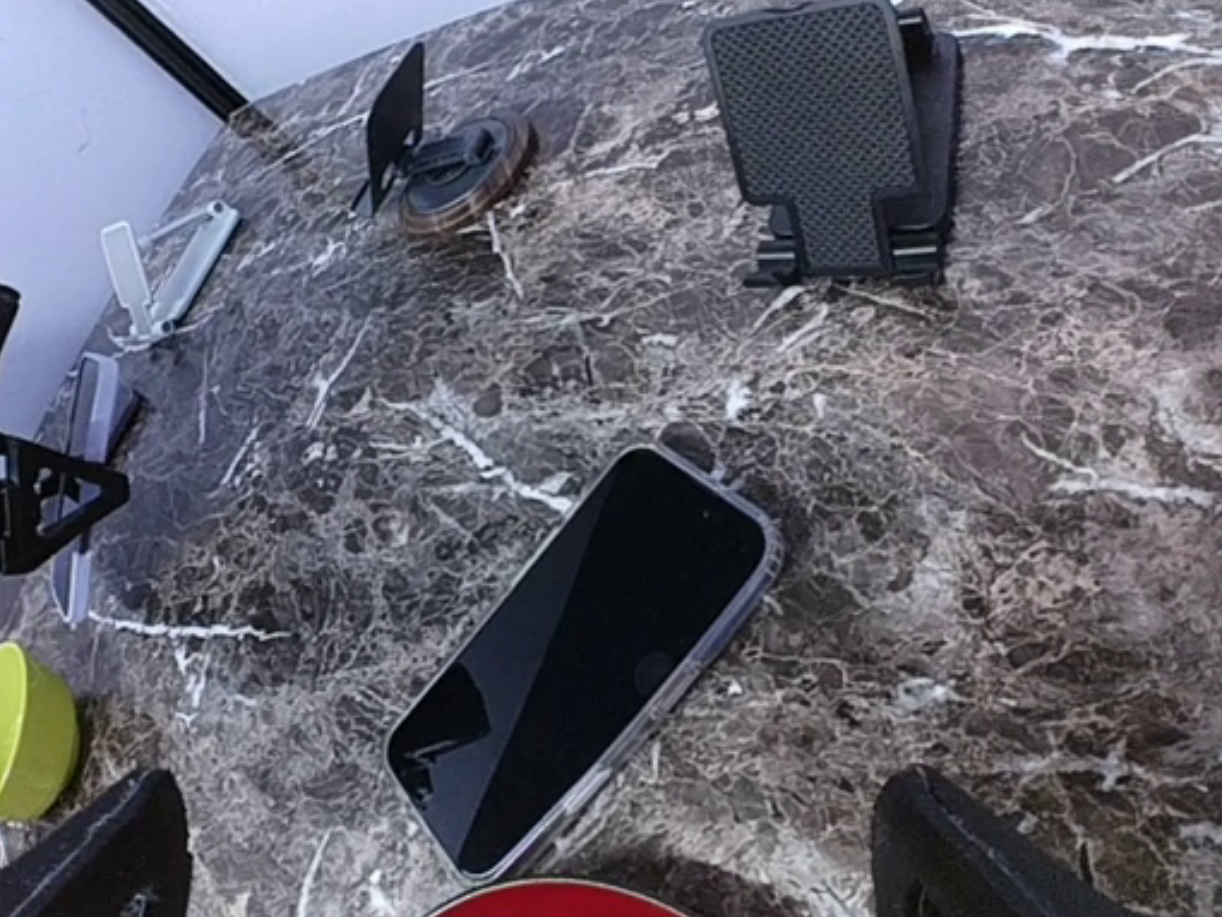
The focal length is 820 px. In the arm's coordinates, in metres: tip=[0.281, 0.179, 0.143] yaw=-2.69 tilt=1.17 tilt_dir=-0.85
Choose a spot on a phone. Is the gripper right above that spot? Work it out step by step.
Phone: at (632, 598)
Going straight down, the gripper lands at: (811, 869)
Offset right in the image ≈ -0.042 m
Offset up in the image ≈ 0.089 m
Image right, in the arm's axes = (cos(yaw), sin(yaw)) = (cos(-2.69), sin(-2.69)) = (-0.900, -0.436)
Image up, in the arm's axes = (-sin(yaw), cos(yaw)) = (0.436, -0.900)
Move = offset right * image right + offset up * image up = -0.042 * (-0.900, -0.436) + 0.089 * (0.436, -0.900) = (0.077, -0.062) m
Goal = tip + move = (0.281, 0.179) + (0.077, -0.062) = (0.358, 0.117) m
Length of the move = sqrt(0.077^2 + (-0.062)^2) = 0.099 m
Lined up (within 0.02 m)? 0.099 >= 0.02, so no
